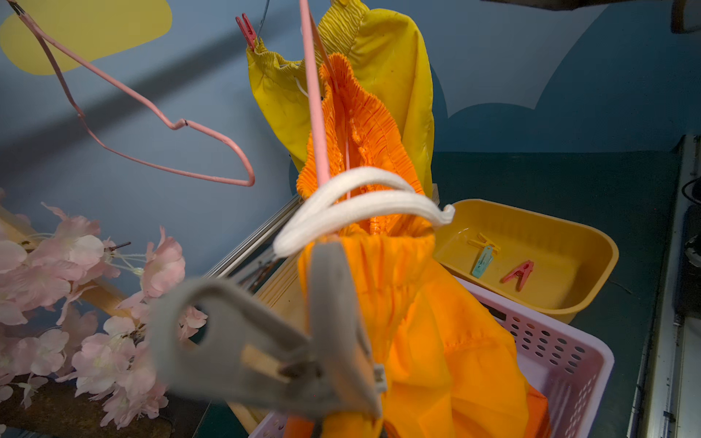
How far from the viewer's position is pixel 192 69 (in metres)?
0.488

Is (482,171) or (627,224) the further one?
(482,171)

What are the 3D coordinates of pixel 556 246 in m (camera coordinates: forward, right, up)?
(0.394, 0.339, -0.012)

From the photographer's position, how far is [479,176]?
2.007 feet

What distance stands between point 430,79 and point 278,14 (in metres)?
0.492

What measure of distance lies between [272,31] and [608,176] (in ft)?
2.539

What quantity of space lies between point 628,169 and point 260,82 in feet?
2.391

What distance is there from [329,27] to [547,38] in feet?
1.611

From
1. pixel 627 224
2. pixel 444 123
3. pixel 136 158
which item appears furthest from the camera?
pixel 444 123

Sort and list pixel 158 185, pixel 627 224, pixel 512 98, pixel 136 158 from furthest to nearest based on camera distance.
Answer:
pixel 512 98, pixel 158 185, pixel 136 158, pixel 627 224

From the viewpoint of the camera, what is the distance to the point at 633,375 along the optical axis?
28.3 centimetres

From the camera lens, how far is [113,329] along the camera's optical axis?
22.8 cm

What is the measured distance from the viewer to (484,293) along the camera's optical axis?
31.9 centimetres

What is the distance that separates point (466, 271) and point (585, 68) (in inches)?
18.27

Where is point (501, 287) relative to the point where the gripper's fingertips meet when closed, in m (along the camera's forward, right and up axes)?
(0.308, 0.255, -0.025)

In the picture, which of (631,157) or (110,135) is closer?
(110,135)

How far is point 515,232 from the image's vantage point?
439mm

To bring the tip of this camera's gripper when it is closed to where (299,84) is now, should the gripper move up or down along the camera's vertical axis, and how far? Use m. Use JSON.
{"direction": "up", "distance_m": 0.283}

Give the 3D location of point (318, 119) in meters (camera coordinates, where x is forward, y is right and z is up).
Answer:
(0.116, -0.013, 0.052)

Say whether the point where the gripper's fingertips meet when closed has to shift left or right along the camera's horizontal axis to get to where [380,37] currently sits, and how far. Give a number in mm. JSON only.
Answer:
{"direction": "right", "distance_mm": 41}

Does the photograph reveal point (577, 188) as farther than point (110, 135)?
Yes

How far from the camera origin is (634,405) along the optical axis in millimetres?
267

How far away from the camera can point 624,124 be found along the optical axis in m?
0.506

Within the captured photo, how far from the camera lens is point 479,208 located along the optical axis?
0.476 metres

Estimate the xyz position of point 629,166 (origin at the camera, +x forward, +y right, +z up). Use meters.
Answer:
(0.481, 0.557, 0.133)

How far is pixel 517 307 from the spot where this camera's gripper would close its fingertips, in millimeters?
289
